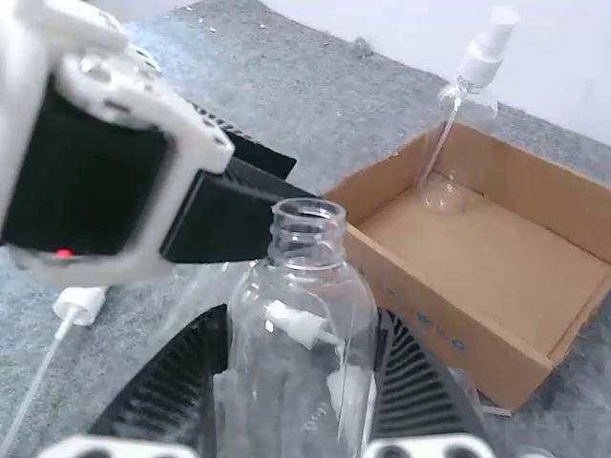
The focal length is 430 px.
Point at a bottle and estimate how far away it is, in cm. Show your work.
Position in the image: (304, 314)
Opposite edges: (231, 325), (375, 333)
Apparent size = √((375 − 231)² + (333 − 325)²) = 144 px
Actual size ≈ 4.0 cm
Distance from the camera = focal length × actual size / apparent size = 430 × 4.0 / 144 = 11.9 cm
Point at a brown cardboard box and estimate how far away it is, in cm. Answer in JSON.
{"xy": [499, 281], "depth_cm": 29.3}
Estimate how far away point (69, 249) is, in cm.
10.4
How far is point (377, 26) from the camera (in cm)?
53.4
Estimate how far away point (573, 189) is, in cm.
29.6
